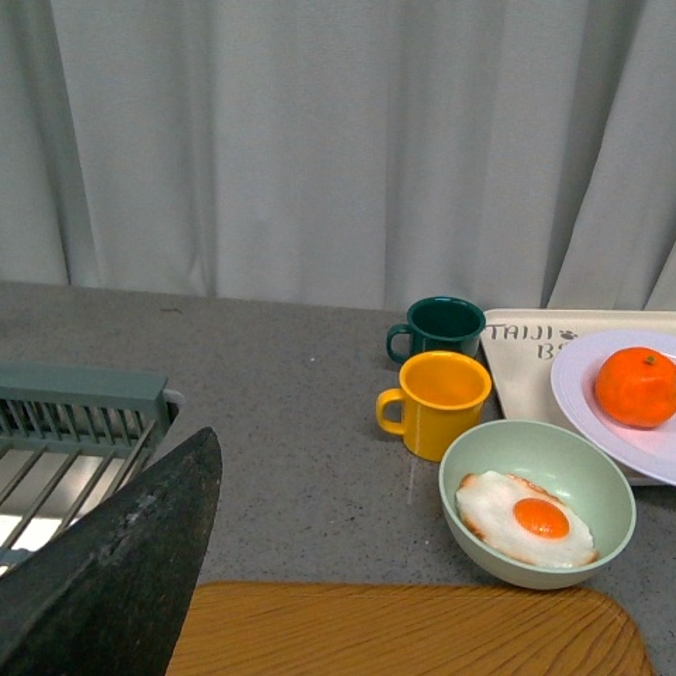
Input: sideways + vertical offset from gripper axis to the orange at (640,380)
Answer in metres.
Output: right by 0.202 m, then down by 0.206 m
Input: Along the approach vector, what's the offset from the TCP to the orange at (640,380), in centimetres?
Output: 33.3 cm
